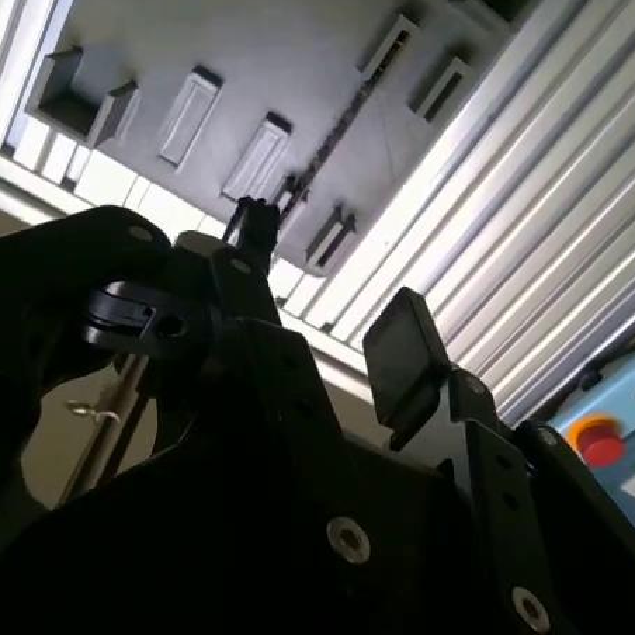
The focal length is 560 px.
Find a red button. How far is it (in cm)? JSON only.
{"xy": [599, 441], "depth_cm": 37.7}
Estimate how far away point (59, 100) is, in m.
0.30
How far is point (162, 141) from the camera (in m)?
0.32
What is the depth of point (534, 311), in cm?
39.4
